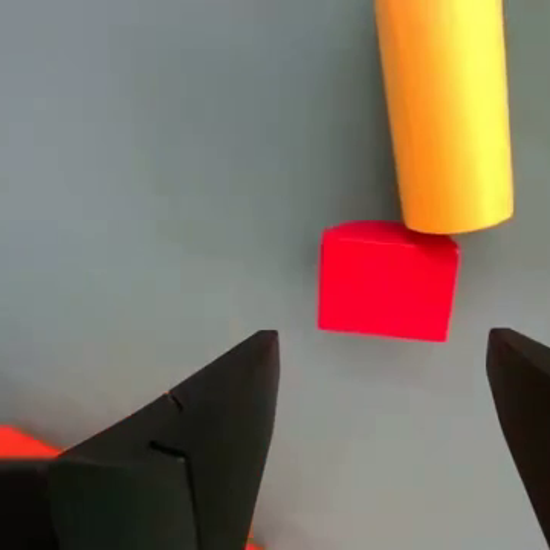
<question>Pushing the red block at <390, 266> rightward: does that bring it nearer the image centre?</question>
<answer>No</answer>
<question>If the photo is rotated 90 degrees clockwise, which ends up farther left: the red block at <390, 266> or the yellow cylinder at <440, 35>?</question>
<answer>The red block</answer>
